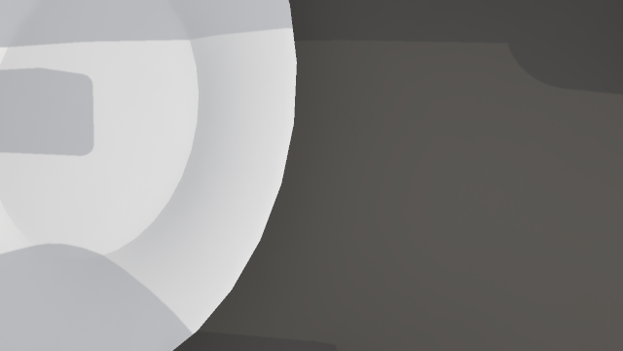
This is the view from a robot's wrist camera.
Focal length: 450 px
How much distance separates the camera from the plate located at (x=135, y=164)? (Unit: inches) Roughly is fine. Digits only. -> 6
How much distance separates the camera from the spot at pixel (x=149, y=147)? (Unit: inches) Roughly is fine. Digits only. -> 6
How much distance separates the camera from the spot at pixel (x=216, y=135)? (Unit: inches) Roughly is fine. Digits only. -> 5
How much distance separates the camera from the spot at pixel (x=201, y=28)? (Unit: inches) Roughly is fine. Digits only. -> 6
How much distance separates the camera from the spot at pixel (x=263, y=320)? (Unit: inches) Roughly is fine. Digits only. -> 5
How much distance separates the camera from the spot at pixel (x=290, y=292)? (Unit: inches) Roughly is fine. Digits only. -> 5
